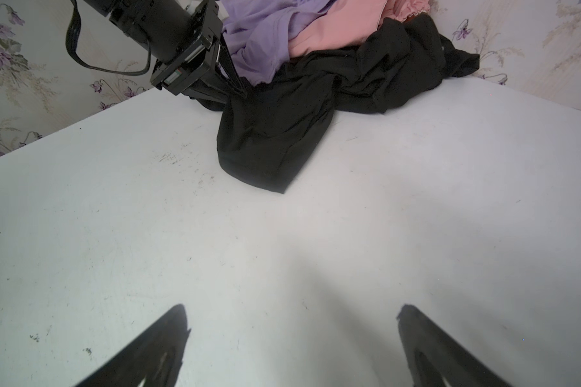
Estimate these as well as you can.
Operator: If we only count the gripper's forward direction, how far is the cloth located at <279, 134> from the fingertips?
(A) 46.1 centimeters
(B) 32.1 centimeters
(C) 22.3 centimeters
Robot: (C) 22.3 centimeters
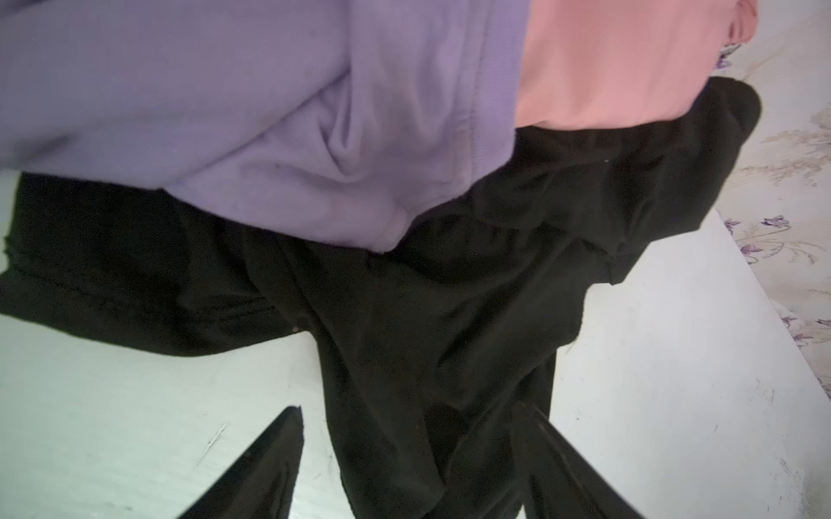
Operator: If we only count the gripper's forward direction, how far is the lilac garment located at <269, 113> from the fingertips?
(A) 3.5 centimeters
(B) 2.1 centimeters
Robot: (A) 3.5 centimeters
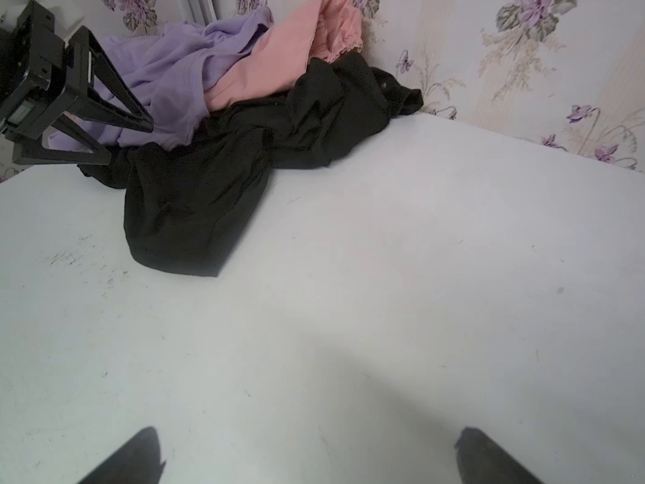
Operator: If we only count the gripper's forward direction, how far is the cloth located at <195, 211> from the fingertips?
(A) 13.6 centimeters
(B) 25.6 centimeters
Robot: (B) 25.6 centimeters
